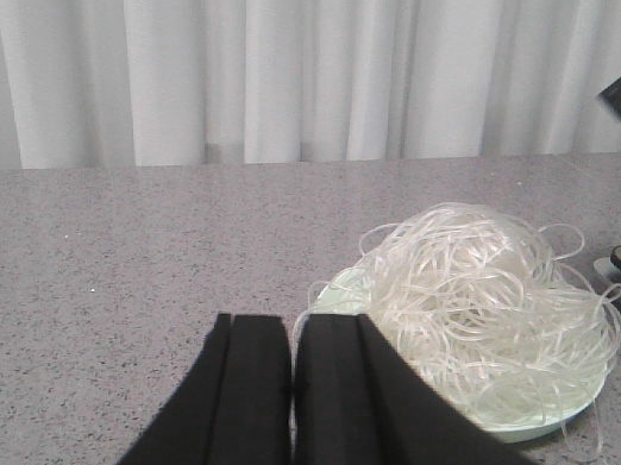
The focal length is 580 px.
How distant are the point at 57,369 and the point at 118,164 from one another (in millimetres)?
399

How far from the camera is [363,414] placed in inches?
3.42

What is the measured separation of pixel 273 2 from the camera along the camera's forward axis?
0.644m

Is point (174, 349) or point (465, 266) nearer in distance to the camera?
point (465, 266)

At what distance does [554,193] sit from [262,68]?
35.7cm

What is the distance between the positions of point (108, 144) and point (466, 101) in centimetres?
44.9

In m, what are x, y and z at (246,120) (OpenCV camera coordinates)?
(-0.077, -0.136, 0.702)

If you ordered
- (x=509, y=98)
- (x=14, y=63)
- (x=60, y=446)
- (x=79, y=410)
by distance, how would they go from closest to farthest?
(x=60, y=446)
(x=79, y=410)
(x=14, y=63)
(x=509, y=98)

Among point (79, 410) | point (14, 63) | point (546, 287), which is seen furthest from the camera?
point (14, 63)

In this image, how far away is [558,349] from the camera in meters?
0.338

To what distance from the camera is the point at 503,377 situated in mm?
327

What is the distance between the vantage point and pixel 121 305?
0.440 meters

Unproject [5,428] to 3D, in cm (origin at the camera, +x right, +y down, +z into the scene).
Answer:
(-17.1, 11.0, 32.8)

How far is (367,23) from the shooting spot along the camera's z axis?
26.24 inches

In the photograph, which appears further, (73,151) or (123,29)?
(73,151)

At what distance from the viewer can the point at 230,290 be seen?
0.460 metres

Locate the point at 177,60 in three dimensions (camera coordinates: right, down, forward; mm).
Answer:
(-153, -199, 665)

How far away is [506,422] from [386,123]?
47.9 centimetres

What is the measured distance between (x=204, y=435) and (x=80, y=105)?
68.5cm

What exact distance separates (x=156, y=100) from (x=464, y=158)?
0.390m

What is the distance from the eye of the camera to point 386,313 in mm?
351

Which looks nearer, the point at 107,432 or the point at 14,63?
the point at 107,432

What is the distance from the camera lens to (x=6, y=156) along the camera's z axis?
2.293 ft
